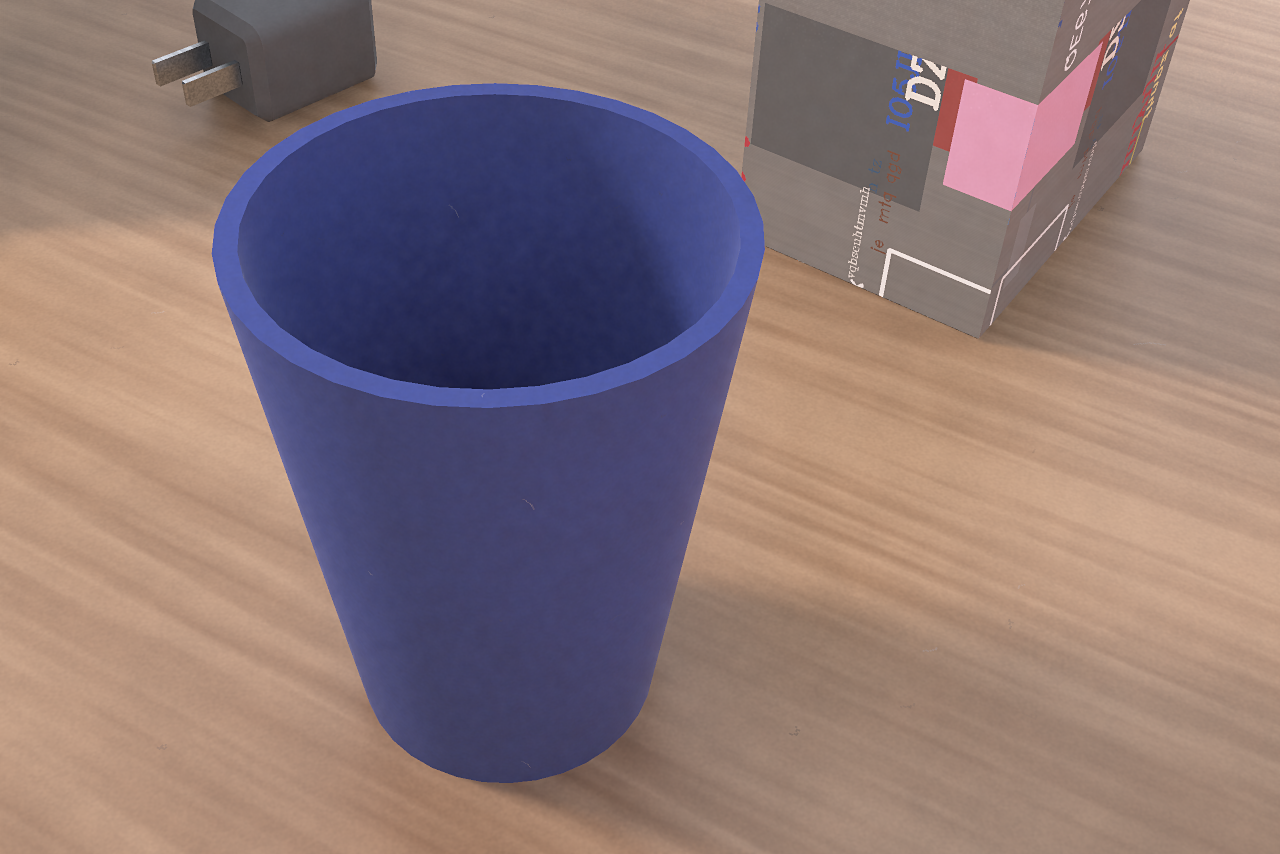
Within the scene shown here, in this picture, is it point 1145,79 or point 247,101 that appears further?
point 247,101

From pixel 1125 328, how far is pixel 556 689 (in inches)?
6.60

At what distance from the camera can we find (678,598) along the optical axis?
253 millimetres

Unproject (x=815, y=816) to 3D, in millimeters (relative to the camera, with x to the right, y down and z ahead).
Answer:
(27, 59, 223)

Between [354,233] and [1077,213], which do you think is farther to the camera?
[1077,213]

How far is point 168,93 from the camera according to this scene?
1.205ft

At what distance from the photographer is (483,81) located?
0.377m

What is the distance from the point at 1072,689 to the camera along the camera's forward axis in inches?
9.52

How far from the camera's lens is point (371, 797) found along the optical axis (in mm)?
222

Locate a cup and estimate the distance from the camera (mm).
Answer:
[504, 496], 170 mm

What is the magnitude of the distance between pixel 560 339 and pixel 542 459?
6.5 cm

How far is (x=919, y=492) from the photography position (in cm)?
27.4

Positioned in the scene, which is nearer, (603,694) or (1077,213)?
(603,694)

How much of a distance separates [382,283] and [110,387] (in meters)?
0.099

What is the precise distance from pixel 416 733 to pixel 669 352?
0.086 m

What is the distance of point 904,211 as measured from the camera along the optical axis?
0.983ft

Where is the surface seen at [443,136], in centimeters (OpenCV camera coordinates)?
(-2.8, -4.1, 20.7)

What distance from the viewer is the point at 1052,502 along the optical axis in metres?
0.273
